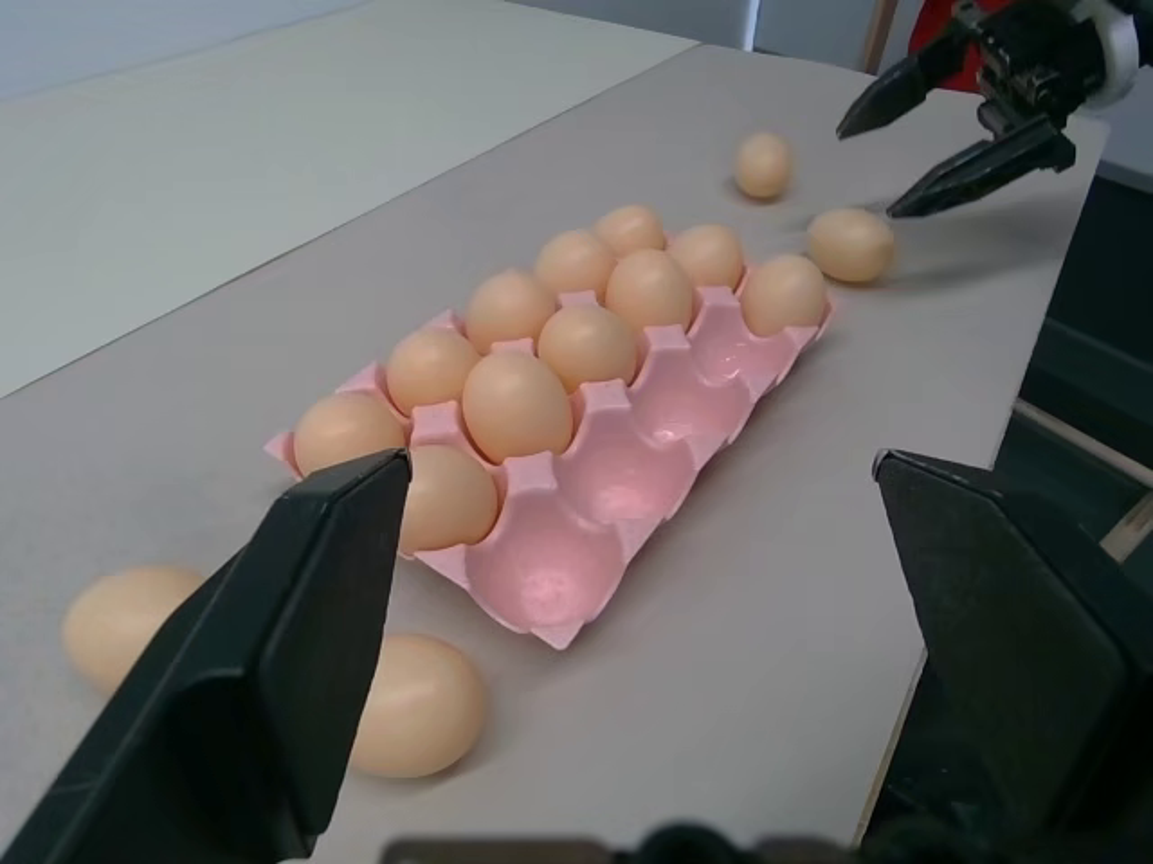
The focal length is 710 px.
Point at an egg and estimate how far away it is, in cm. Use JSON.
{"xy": [426, 706], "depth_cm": 18.2}
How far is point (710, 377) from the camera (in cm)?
29.5
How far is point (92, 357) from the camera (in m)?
0.322
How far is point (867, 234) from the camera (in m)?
0.368
